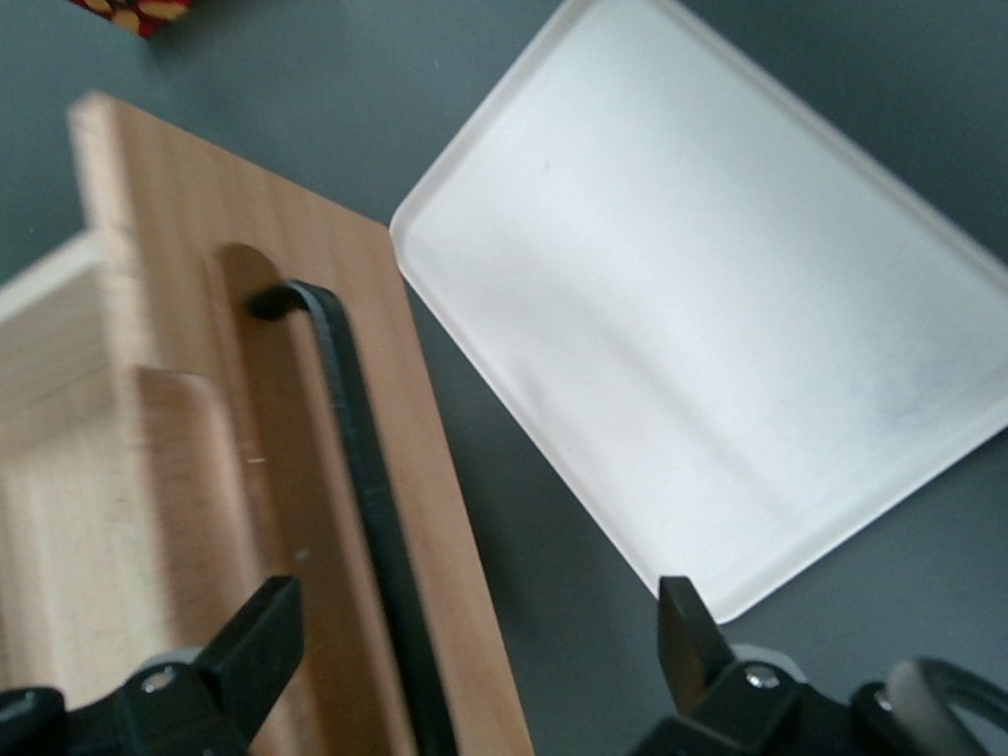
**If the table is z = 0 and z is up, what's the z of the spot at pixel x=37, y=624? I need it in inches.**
8.7 inches

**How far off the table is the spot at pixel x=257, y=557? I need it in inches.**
11.3 inches

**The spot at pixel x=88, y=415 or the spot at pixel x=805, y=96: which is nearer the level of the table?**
The spot at pixel x=805, y=96

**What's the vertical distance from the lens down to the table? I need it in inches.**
16.6 inches

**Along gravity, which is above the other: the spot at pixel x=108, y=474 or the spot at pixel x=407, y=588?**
The spot at pixel x=407, y=588

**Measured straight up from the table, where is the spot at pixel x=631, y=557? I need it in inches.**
0.0 inches

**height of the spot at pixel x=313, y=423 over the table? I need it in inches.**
10.6 inches

